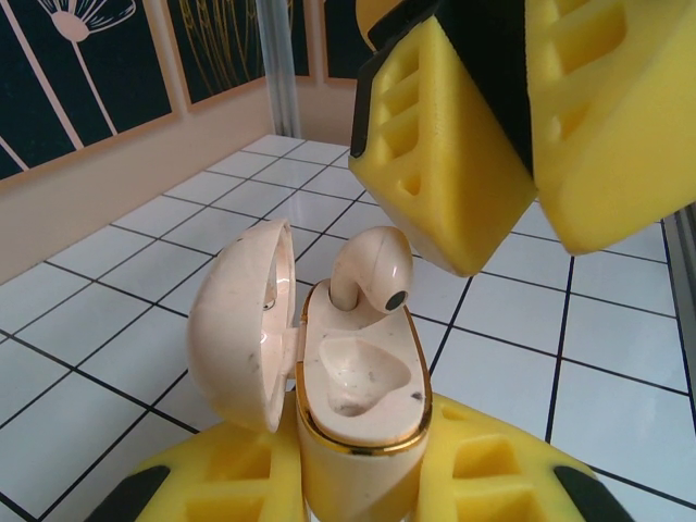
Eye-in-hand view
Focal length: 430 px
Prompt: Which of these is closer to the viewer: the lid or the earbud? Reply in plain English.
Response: Of the lid and the earbud, the shallower in depth is the lid.

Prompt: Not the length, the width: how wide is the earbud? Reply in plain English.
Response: The earbud is roughly 1.6 cm across.

